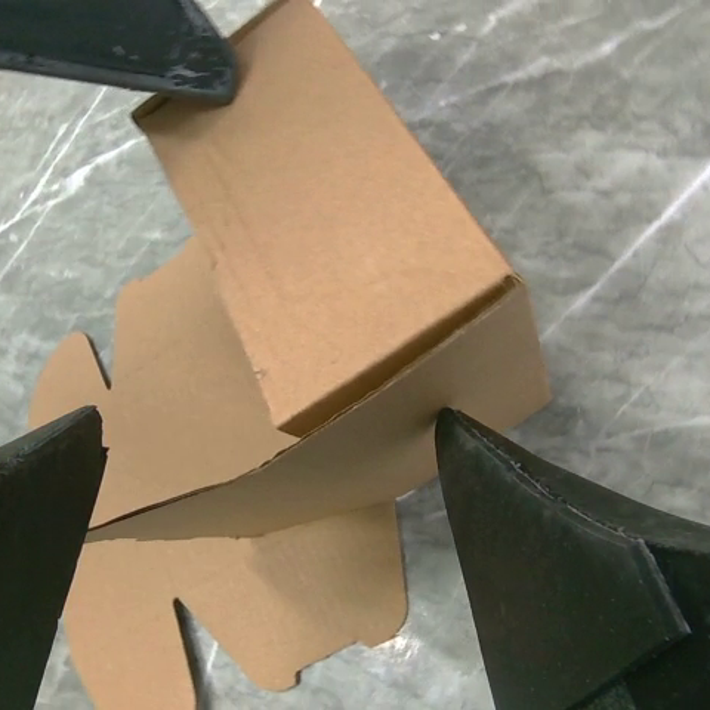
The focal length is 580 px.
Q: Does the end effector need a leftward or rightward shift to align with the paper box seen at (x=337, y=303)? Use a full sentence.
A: Measured against the claw, the paper box lies right.
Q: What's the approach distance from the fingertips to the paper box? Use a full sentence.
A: The remaining forward travel before the fingers are even with the paper box is 8 mm.
